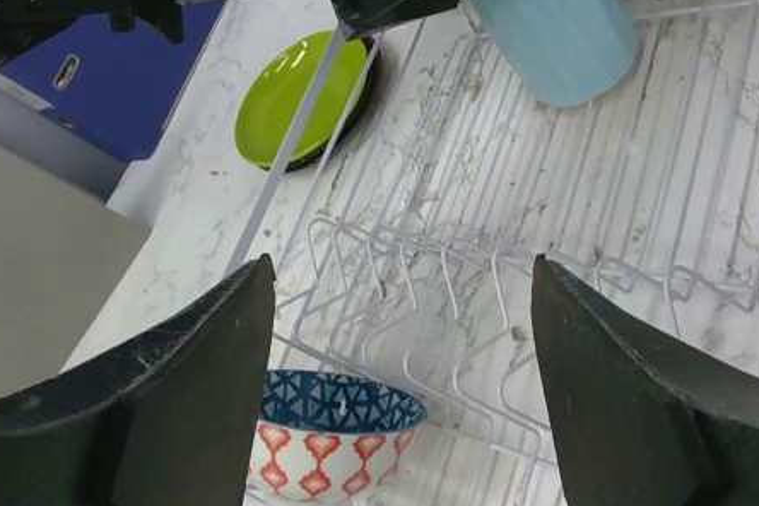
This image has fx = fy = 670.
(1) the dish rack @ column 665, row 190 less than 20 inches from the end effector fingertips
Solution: yes
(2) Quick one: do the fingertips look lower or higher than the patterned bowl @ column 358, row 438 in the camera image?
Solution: higher
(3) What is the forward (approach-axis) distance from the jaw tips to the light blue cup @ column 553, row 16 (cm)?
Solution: roughly 24.9 centimetres
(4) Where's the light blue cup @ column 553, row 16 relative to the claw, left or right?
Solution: right
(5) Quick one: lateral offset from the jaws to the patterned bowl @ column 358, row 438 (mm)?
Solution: 23 millimetres left
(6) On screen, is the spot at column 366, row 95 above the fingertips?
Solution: yes
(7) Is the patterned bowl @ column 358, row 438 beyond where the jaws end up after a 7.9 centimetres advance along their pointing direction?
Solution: no
